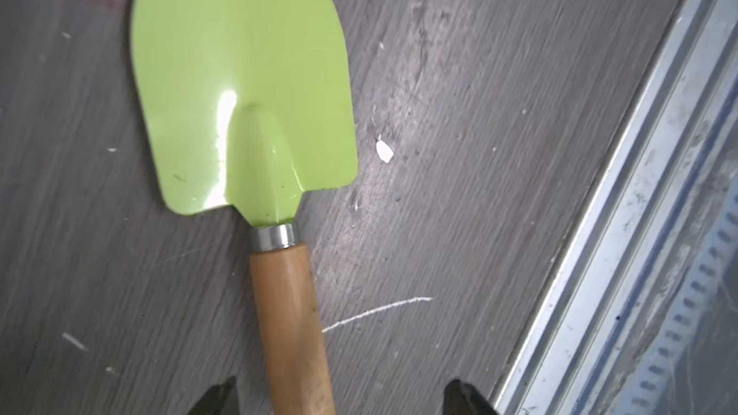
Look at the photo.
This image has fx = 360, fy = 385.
(1) Horizontal centring check: should the green shovel move left or right, with the camera held still?
A. right B. left
Solution: A.
(2) To be placed on the green shovel, does the wooden handle have to go down or up in the frame?
A. up B. down
Solution: A.
(3) to avoid bumping into the wooden handle, should the gripper go left or right?
A. right B. left
Solution: A.
